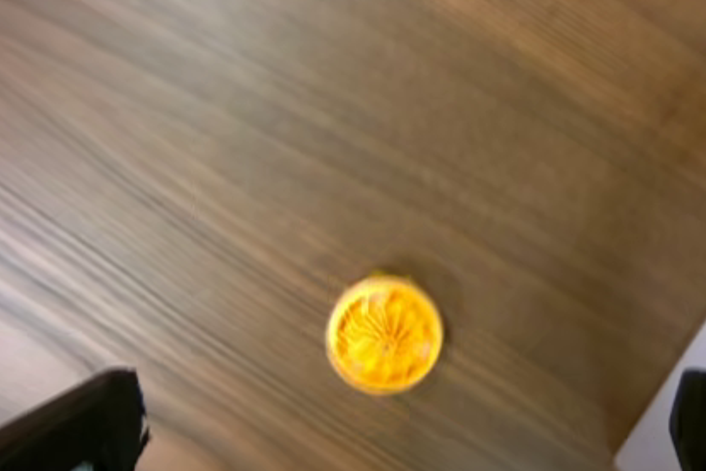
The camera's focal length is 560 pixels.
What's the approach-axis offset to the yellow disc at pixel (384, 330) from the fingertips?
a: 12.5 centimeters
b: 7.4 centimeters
a
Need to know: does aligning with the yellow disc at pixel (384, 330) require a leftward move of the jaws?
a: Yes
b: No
a
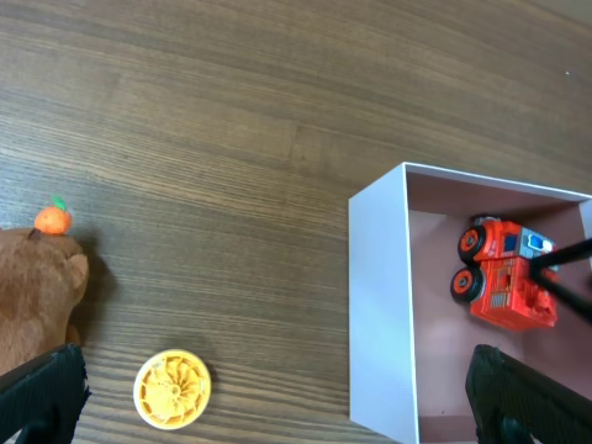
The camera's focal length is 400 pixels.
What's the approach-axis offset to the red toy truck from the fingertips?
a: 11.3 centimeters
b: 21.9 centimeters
b
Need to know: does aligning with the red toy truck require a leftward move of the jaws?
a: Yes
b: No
b
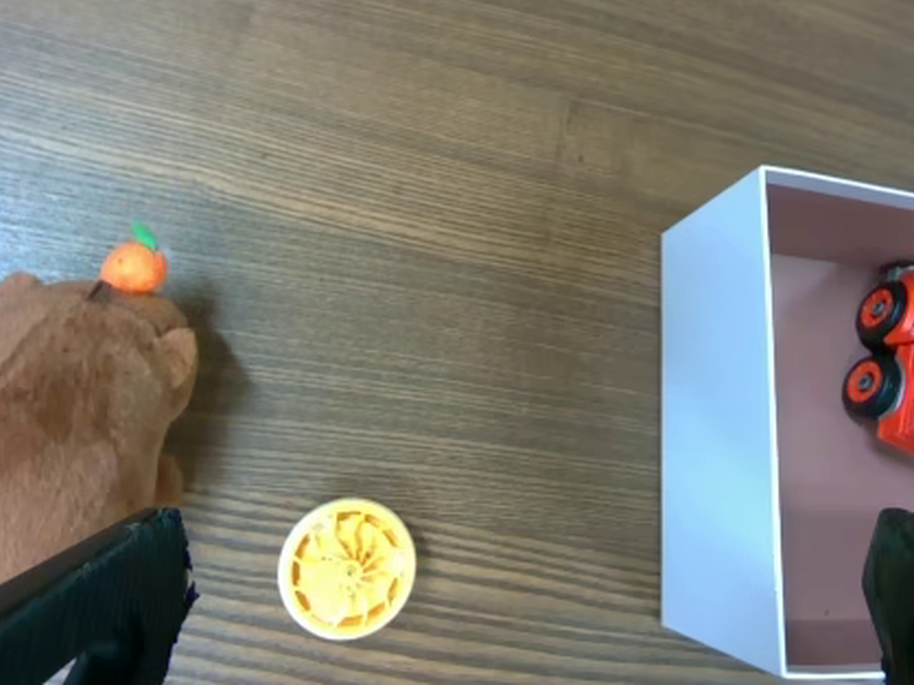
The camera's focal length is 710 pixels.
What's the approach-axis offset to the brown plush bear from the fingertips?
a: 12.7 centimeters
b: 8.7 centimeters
b
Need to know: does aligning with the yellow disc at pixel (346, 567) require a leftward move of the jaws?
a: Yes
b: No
a
